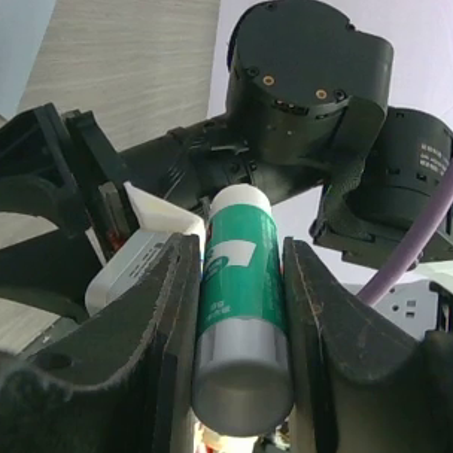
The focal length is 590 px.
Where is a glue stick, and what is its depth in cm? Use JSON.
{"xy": [243, 398], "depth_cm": 10.3}
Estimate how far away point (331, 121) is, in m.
0.246
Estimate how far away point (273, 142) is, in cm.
26.4
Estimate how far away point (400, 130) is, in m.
0.312
